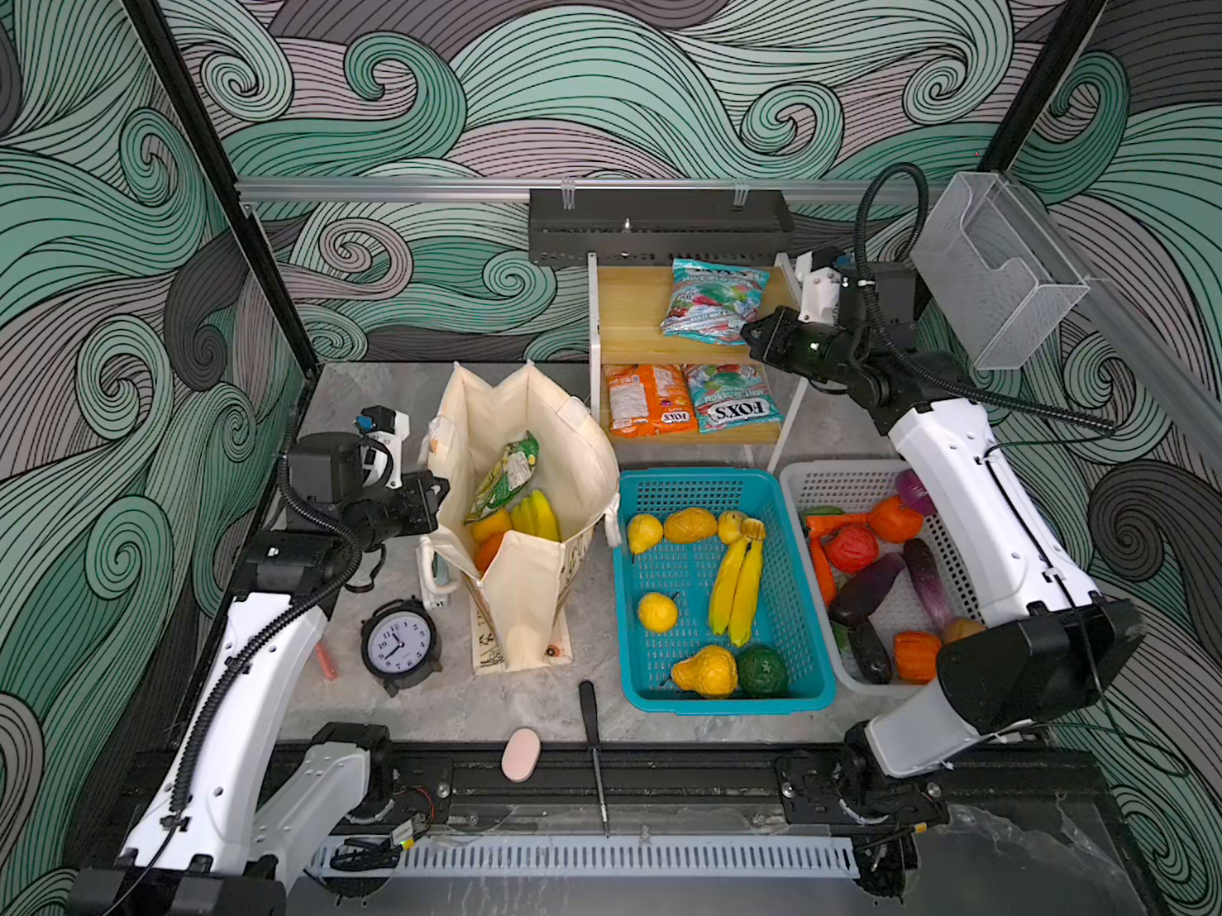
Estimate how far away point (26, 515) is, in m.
0.63
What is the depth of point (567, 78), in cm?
85.8
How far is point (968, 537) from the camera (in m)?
0.48
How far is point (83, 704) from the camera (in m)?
0.70
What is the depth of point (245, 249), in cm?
103.0
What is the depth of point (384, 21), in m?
0.81
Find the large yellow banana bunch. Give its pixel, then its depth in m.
(535, 515), 0.925 m
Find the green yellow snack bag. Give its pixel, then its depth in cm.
(513, 469), 93.8 cm
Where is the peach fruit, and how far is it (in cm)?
(499, 522), 93.7 cm
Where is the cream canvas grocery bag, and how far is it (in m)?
(524, 475), 0.953 m
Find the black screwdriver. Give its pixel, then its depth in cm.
(585, 690), 81.7 cm
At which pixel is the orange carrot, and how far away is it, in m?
(816, 523), 0.936 m
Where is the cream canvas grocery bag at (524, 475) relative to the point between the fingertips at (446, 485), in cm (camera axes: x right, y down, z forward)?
8.3, 0.8, 19.6
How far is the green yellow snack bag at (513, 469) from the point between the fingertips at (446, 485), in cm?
19.3
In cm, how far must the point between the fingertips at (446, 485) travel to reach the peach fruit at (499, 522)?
20.2
